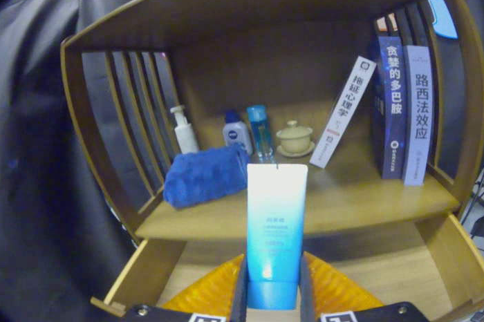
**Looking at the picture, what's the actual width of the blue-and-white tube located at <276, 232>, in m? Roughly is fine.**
0.03 m

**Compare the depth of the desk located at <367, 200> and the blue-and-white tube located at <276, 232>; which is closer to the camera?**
the blue-and-white tube

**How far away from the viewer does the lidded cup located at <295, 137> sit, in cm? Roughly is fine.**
48 cm

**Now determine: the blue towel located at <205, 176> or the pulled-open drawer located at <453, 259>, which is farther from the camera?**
the blue towel

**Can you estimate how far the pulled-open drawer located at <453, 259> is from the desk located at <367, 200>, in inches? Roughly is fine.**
7 in

